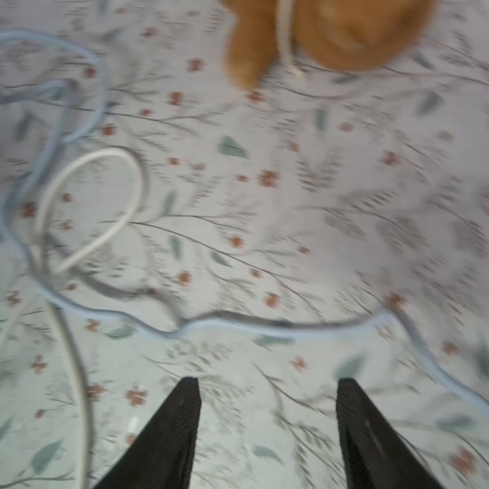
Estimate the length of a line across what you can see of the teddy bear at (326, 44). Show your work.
Actual size ≈ 14.7 cm
Edge pixels: (229, 44), (408, 44)
Size in the image = 408 − 229 = 179 px
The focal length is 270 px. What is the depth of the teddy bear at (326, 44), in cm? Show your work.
Depth = focal length × actual size / size in the image = 270 × 14.7 / 179 = 22.2 cm
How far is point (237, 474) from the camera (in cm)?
20.4
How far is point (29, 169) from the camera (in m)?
0.281
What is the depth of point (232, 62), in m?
0.246
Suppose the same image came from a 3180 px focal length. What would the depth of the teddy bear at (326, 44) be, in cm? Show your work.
Depth = focal length × actual size / size in the image = 3180 × 14.7 / 179 = 261.2 cm
